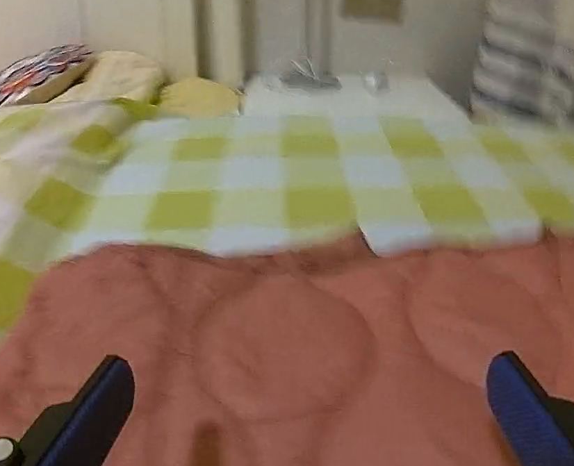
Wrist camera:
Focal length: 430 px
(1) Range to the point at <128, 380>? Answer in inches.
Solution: 4.2 in
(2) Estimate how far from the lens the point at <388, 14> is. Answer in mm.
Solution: 1051 mm
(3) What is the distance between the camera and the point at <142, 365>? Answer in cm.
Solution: 15.3 cm
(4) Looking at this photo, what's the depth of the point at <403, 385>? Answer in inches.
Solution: 6.0 in
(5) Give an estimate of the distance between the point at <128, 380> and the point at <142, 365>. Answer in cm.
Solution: 4.8 cm
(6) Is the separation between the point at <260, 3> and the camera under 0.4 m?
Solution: no
